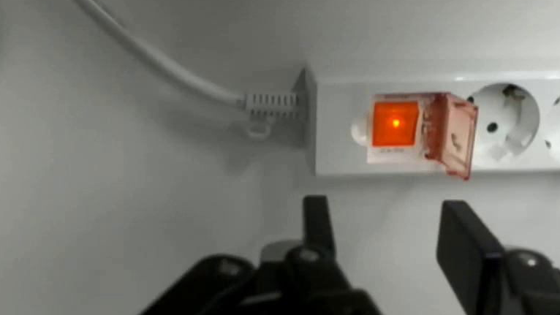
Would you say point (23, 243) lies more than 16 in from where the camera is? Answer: nope
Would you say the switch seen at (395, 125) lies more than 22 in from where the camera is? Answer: nope
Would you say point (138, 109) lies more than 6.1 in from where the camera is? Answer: yep
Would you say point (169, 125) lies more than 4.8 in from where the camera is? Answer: yep
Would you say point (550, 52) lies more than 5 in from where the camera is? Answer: yep
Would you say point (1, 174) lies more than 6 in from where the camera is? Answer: yep
